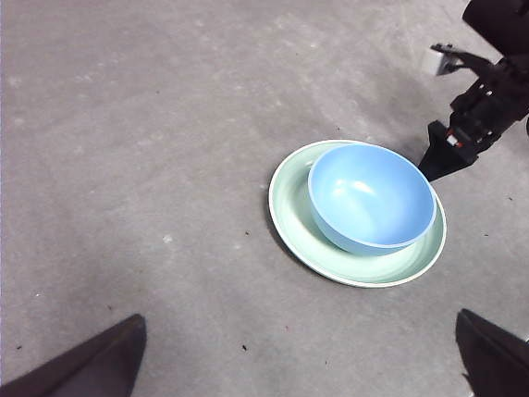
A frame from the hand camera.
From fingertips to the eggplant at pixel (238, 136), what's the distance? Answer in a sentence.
No eggplant in view, so I can't say.
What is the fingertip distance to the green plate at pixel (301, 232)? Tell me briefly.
About 32.4 cm straight-line.
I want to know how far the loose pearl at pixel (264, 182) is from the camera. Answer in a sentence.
I can't find the loose pearl in this picture.
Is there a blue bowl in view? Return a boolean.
True
